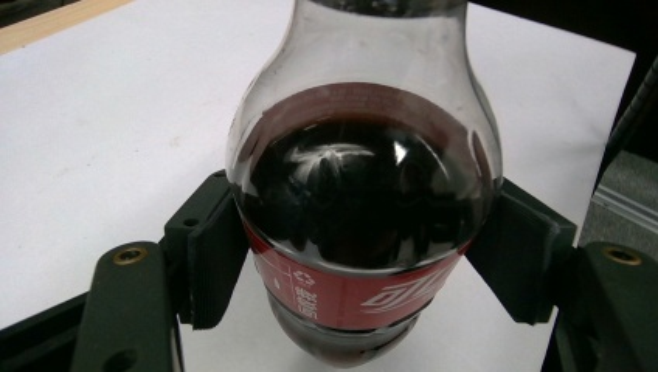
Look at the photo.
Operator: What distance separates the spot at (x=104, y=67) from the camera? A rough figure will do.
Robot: Maybe 314 mm.
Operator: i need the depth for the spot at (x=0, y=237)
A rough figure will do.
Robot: 207 mm.
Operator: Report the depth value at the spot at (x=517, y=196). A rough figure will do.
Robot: Approximately 84 mm.
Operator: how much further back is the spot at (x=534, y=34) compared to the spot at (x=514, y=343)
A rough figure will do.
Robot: Approximately 194 mm.
